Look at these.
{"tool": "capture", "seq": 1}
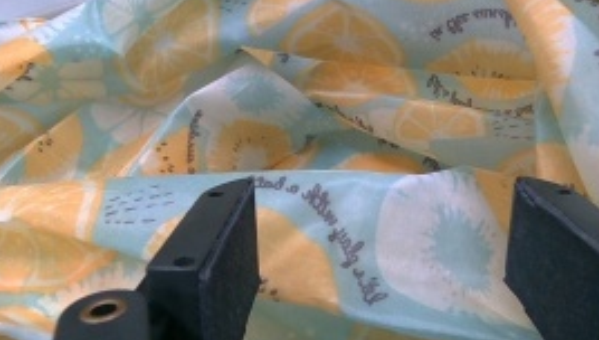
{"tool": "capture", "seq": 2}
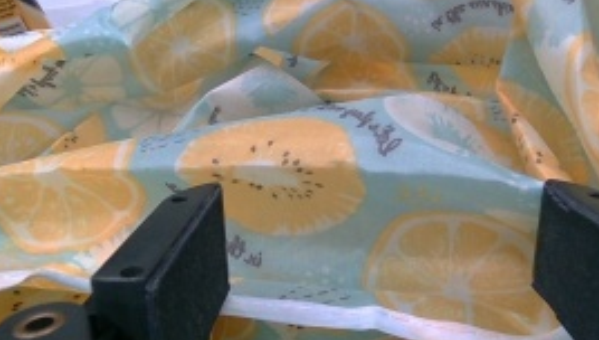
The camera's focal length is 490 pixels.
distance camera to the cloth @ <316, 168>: 12.4 centimeters.
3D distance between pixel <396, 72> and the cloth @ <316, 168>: 8.1 centimeters.
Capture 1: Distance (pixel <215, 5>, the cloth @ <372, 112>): 6.9 centimeters.
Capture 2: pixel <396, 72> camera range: 18.7 centimeters.
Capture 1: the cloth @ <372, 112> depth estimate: 18.3 centimeters.
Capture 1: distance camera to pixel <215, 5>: 17.9 centimeters.
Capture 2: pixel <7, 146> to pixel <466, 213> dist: 16.9 centimeters.
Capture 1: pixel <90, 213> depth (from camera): 12.0 centimeters.
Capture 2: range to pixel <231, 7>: 18.7 centimeters.
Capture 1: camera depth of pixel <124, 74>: 19.0 centimeters.
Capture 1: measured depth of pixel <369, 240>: 10.9 centimeters.
